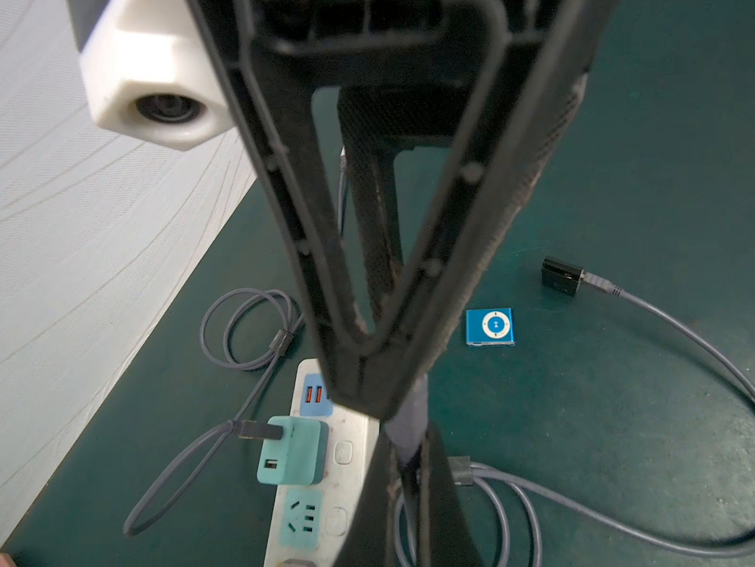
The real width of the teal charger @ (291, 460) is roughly 46 mm.
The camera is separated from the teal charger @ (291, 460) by 221 mm.
